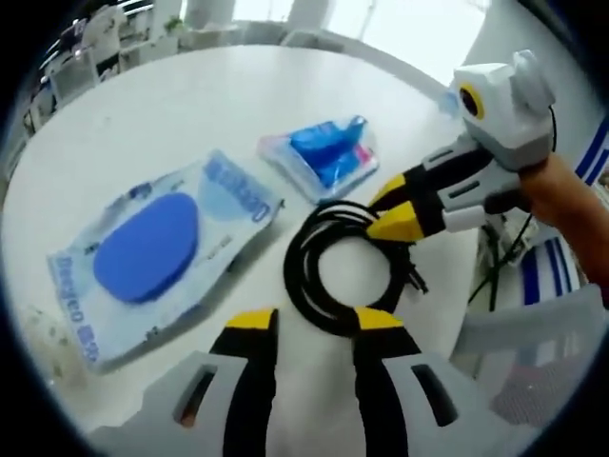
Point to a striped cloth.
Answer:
(552,276)

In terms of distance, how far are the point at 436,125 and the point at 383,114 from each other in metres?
0.340

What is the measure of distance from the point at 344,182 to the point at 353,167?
3.3 cm

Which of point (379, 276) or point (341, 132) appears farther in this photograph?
point (341, 132)

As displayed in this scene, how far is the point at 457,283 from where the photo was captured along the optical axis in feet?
0.615

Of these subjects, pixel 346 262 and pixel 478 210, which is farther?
pixel 346 262

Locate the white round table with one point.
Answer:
(143, 114)

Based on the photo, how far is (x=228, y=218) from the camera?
143 millimetres

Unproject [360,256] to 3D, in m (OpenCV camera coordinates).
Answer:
(0.042, 0.029, 0.174)

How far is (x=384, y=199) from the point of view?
0.171 m

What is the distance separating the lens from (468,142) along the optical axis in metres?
0.125

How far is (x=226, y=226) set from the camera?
0.139 metres

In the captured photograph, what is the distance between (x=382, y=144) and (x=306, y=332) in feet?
1.002

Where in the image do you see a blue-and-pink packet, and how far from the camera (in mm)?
[328, 152], 209 mm

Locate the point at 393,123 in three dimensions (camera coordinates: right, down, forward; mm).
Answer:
(187, -231, 399)

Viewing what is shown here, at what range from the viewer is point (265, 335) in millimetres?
76

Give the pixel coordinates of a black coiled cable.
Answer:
(297, 271)

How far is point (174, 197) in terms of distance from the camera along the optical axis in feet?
0.464

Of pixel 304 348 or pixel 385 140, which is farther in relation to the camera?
pixel 385 140

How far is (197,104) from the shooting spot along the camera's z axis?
252 millimetres

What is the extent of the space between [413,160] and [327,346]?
0.324 meters
